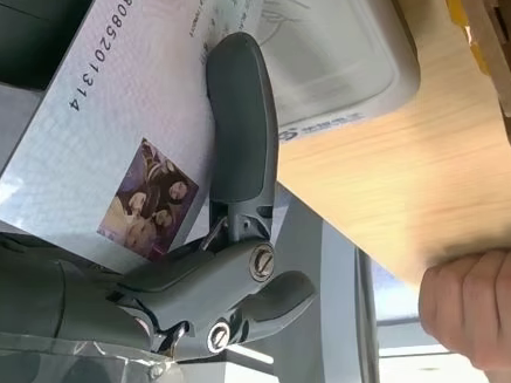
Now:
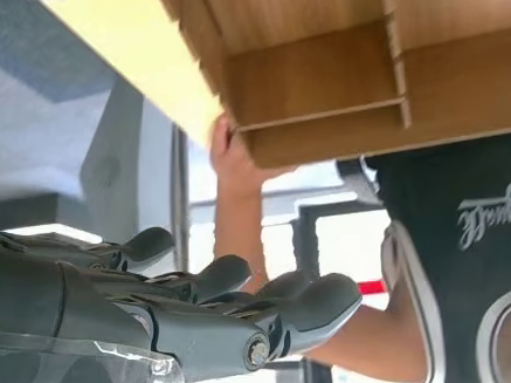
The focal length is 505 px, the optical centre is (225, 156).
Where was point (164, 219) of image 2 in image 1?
[350, 355]
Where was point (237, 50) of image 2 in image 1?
out of view
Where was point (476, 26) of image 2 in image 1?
out of view
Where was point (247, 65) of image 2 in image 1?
out of view
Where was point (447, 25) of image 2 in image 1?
out of view
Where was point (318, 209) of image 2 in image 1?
out of view
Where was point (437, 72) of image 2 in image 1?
out of view
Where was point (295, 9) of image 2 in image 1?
out of view
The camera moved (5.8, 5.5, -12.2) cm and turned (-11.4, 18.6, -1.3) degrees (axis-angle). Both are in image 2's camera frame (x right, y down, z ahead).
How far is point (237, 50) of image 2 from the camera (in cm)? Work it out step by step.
Same point in image 1: out of view, so can't triangulate
Depth by eye ≈ 32.0 cm
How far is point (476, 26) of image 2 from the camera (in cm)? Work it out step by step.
Same point in image 1: out of view, so can't triangulate
Depth by eye ≈ 29.2 cm
